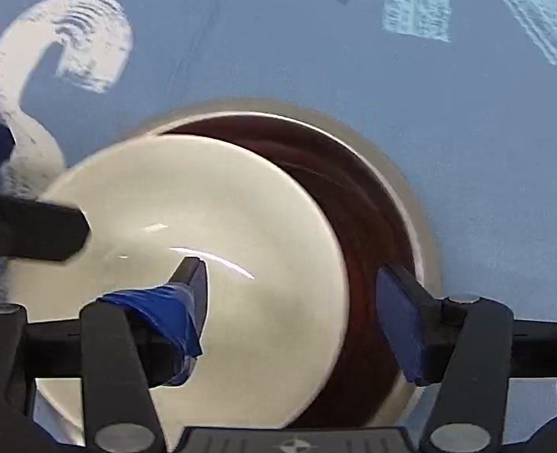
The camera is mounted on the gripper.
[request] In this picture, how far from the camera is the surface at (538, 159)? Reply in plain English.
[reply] From the viewpoint of this photo, the surface at (538, 159) is 23.4cm away.
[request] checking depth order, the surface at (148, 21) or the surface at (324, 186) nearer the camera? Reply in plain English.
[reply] The nearer to the camera, of the surface at (148, 21) and the surface at (324, 186), is the surface at (324, 186).
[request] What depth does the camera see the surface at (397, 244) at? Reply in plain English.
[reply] Looking through the camera, the surface at (397, 244) is about 18.2cm away.
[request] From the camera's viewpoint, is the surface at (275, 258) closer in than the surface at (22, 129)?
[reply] yes
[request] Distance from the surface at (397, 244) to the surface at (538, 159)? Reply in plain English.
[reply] The segment joining the surface at (538, 159) and the surface at (397, 244) has a length of 9.9cm.
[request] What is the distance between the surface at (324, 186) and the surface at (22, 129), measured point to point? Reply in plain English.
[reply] A string stretched from the surface at (324, 186) to the surface at (22, 129) would measure 18.6cm.
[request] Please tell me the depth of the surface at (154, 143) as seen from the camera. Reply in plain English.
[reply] Relative to the camera, the surface at (154, 143) sits at a depth of 18.2cm.
